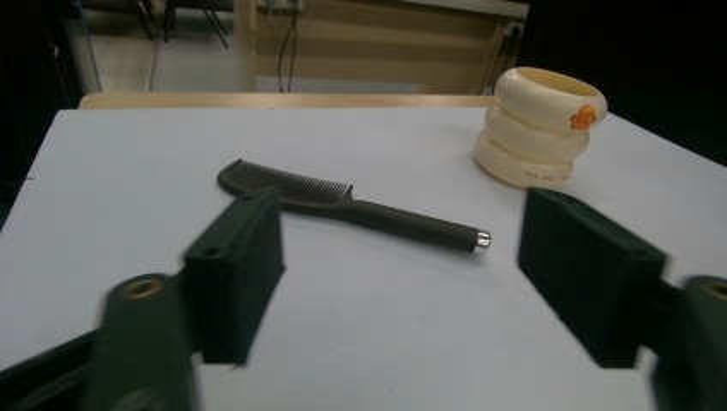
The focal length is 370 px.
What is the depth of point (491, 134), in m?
0.377
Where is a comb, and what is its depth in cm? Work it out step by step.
Position in the image: (343, 201)
Endpoints: (220, 174), (490, 239)
Size in the image = sqrt((490 - 220)**2 + (239 - 174)**2) = 278 px
Physical size ~ 21.6 cm
Distance = focal length * physical size / size in the image = 370 * 21.6 / 278 = 28.7 cm
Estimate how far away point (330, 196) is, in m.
0.296
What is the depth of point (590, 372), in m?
0.214
